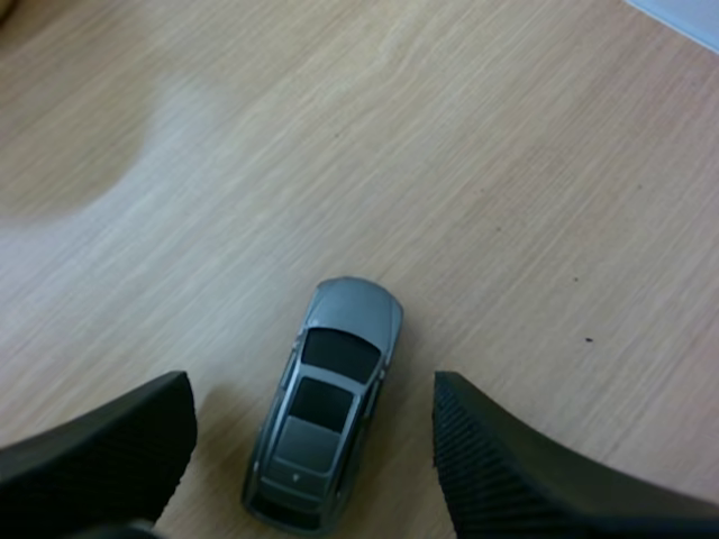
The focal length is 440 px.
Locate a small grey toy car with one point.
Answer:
(327, 398)

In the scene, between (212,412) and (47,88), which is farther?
(47,88)

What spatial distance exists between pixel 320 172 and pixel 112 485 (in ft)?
0.28

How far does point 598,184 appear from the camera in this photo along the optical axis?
4.59 inches

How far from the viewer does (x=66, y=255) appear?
4.73 inches

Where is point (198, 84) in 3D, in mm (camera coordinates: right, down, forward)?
(-50, -57, 131)

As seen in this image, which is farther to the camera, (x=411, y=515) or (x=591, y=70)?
(x=591, y=70)

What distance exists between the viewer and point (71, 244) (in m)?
0.12

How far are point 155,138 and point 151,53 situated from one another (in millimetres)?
31

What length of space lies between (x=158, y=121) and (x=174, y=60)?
0.85 inches

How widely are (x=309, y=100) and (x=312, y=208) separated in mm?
34

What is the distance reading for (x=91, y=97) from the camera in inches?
5.20

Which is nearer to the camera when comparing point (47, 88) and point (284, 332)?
point (284, 332)

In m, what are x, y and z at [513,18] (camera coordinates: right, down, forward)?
(0.046, -0.077, 0.130)

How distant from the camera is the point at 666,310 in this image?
0.11 meters

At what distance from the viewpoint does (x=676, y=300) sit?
10.8 centimetres

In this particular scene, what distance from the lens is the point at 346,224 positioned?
4.64 inches

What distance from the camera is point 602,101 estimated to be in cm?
12.2
